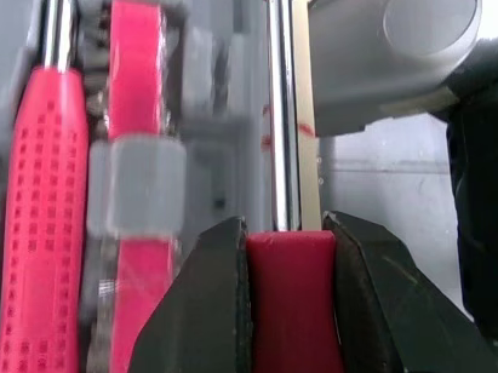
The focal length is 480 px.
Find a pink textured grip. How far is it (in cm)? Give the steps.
Location: (35, 372)
Opposite edges: (5, 247), (81, 250)
Apparent size = sqrt((81 - 5)**2 + (250 - 247)**2) = 76 px
Actual size ~ 2.1 cm
Distance = focal length * actual size / apparent size = 480 * 2.1 / 76 = 13.3 cm
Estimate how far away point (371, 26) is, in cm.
29.8
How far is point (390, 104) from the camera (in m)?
0.31
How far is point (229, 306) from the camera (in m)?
0.07
